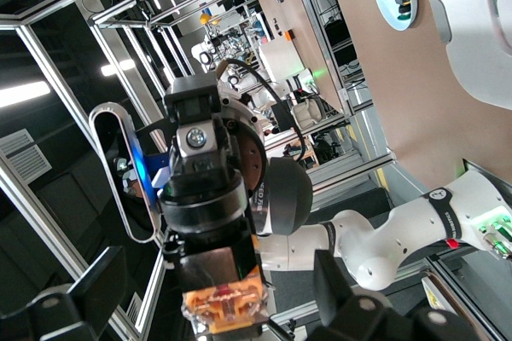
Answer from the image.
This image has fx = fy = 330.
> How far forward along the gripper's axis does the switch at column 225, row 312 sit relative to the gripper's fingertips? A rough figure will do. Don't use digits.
six centimetres
